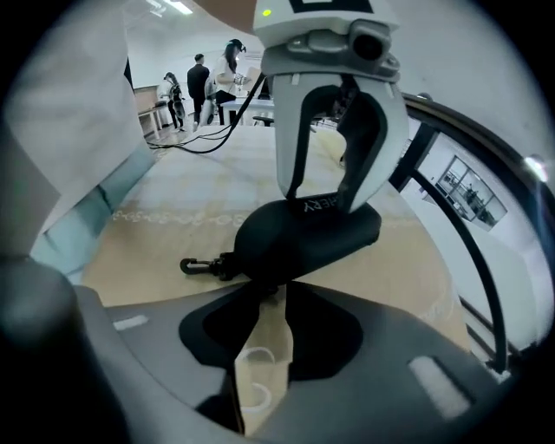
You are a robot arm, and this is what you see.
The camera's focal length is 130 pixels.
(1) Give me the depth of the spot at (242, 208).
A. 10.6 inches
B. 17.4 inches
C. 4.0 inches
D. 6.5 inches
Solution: D.
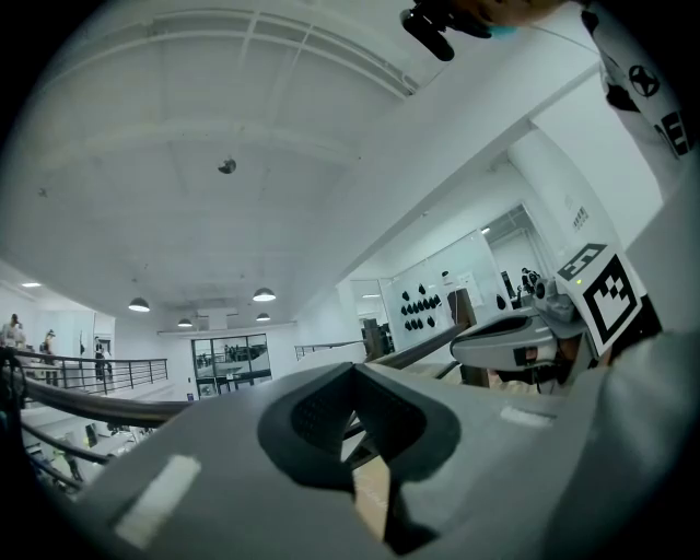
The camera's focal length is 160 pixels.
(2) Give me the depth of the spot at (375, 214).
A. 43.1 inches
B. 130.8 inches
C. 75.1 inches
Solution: C.
